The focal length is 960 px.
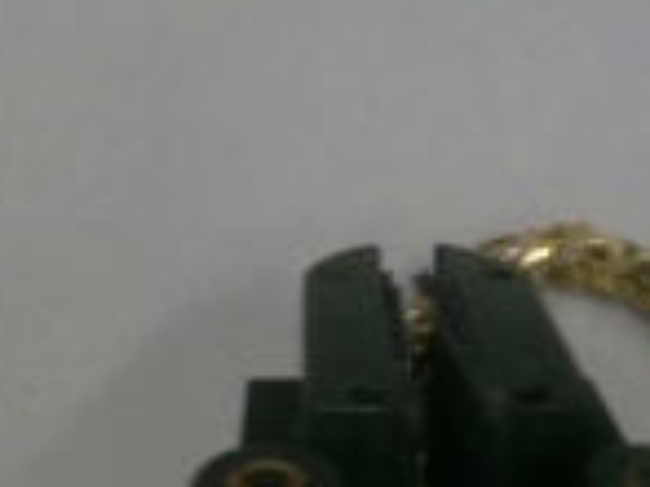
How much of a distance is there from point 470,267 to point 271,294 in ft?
0.106

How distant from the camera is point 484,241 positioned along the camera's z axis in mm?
124

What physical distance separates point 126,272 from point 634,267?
0.064 m

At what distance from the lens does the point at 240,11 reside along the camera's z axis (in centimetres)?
13.9

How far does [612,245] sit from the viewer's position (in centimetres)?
12.2

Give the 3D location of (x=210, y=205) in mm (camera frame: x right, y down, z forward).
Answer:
(-15, -5, 125)

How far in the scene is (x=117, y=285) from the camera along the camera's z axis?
119 mm

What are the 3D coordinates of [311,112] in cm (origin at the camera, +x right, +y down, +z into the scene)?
(-0.2, -1.8, 13.1)

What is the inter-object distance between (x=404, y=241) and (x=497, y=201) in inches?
0.54

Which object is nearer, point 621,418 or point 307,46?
point 621,418

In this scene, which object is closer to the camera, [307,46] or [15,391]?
[15,391]

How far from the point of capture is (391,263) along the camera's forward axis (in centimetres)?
12.2

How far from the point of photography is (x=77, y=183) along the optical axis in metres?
0.126

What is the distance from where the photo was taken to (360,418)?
7.4 centimetres

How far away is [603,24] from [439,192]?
3.7 cm

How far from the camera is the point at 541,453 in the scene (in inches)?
2.91

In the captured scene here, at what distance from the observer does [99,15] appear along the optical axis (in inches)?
5.42

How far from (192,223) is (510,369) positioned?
56mm

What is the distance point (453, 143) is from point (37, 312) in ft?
0.191

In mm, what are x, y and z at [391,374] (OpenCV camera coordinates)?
(5, 11, 78)
